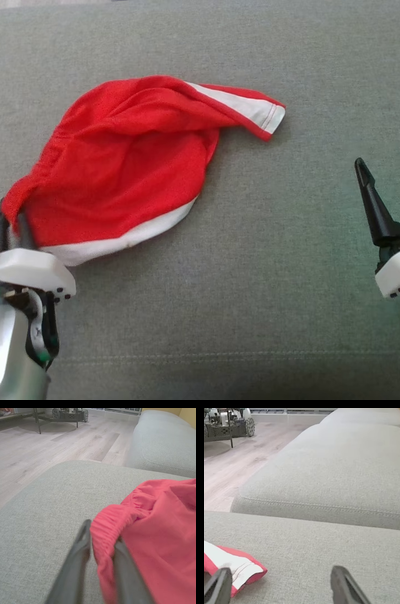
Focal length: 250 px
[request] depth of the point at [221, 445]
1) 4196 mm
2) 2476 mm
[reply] 2
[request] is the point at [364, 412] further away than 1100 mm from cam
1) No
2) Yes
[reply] 2
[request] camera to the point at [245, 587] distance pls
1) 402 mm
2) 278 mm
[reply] 2
